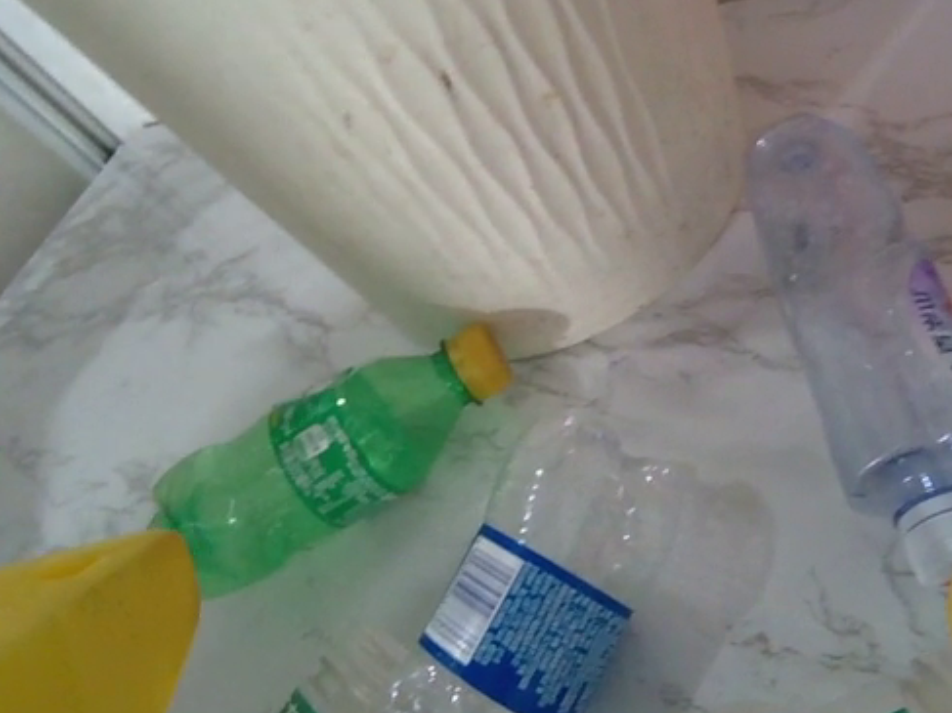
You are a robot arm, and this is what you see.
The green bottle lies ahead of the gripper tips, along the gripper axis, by 17.2 centimetres.
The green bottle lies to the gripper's left.
